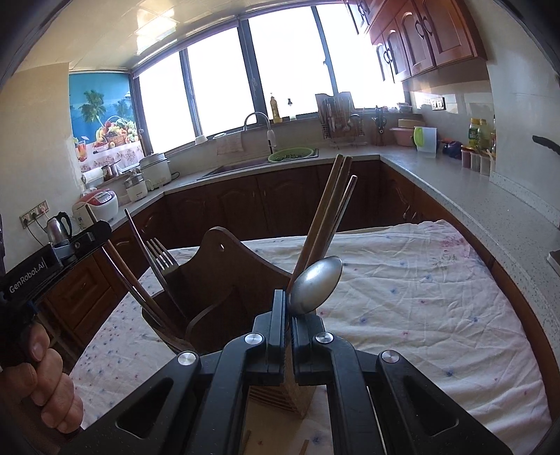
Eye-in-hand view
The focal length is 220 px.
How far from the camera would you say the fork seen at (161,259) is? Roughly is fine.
about 196 mm

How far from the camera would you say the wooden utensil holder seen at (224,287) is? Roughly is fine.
about 181 mm

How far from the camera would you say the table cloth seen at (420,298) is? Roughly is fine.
about 270 mm

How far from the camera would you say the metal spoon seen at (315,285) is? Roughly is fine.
about 98 mm

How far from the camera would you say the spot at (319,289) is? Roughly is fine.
about 97 mm

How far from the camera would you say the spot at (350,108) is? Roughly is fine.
about 1240 mm

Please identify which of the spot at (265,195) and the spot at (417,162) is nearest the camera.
the spot at (417,162)

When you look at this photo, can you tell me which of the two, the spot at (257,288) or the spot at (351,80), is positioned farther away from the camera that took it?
the spot at (351,80)

